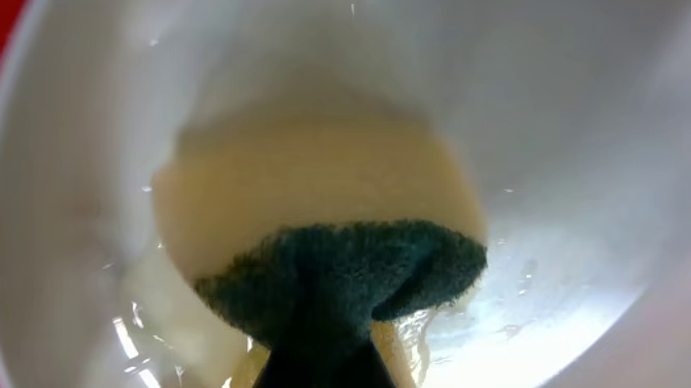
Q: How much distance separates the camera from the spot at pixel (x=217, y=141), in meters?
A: 0.082 m
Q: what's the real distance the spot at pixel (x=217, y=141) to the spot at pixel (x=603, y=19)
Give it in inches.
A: 3.2 in
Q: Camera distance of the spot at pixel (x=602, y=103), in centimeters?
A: 9.8 cm
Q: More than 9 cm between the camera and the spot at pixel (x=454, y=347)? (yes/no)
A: Yes
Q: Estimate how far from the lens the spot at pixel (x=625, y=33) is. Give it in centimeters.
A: 9.1 cm
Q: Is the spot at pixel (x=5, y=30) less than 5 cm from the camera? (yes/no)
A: No
